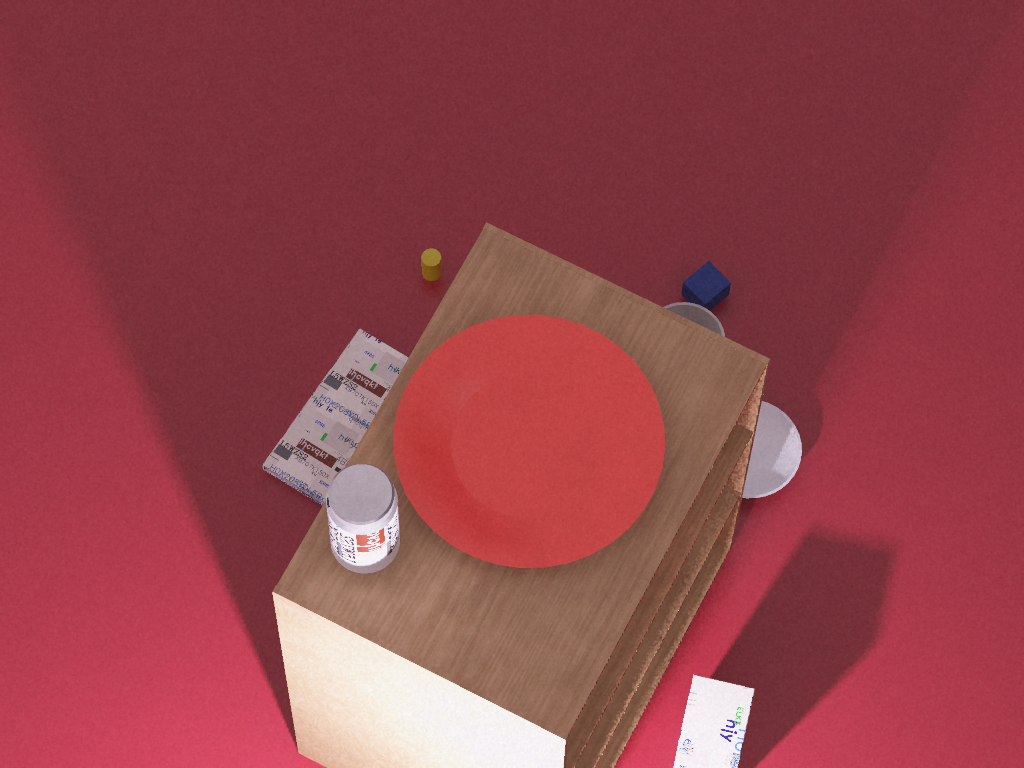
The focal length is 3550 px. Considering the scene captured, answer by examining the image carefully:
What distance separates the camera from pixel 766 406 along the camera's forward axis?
3772 mm

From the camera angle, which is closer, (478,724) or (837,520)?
(478,724)

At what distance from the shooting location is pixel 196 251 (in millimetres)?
3859

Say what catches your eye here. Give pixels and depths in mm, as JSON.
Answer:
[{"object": "box", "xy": [713, 724], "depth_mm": 3523}, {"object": "plate", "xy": [529, 441], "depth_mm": 3222}]

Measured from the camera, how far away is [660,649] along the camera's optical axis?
3687mm

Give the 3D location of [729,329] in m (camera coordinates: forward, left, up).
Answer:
(3.831, -0.235, 0.059)

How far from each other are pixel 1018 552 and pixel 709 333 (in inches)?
24.75

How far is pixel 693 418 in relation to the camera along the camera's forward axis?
127.43 inches

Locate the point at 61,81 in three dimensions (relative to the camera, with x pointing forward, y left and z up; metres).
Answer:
(3.935, 0.500, 0.336)

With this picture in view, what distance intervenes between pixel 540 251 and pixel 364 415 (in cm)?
53.3

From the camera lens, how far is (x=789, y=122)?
12.877ft

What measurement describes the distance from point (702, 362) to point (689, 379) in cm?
2.1

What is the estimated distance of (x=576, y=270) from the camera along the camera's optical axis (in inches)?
129.54

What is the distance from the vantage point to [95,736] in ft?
11.98

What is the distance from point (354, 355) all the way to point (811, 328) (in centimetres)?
49.4

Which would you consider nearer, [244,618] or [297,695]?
[297,695]

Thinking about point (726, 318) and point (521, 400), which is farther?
point (726, 318)

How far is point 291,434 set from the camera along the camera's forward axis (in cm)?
376.4
